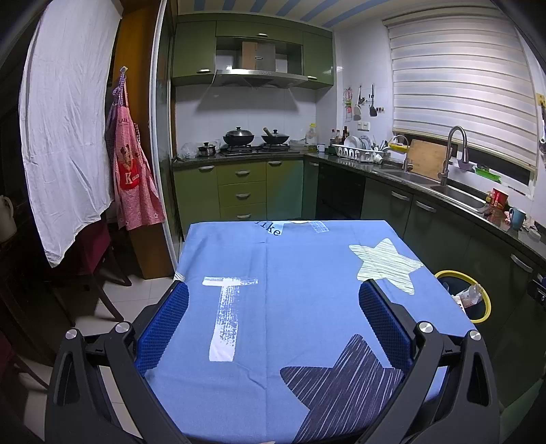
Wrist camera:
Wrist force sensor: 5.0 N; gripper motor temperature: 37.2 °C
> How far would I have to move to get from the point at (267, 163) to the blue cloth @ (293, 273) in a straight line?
Roughly 1675 mm.
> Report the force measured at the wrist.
5.0 N
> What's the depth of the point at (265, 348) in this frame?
Roughly 284 mm.
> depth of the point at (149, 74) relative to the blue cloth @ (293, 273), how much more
Roughly 410 mm.
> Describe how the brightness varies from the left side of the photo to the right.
Darker on the left, brighter on the right.
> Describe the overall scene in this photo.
This is a kitchen with dark green cabinets, a dark countertop along the back and right side, and a window with a pale blind. A large surface covered in blue material with a few patches on it fills the middle. A white cloth and a red apron hang on the left, and black gripper parts show at the bottom.
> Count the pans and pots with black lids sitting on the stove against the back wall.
There are two on the stove.
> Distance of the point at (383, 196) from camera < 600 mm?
Nope.
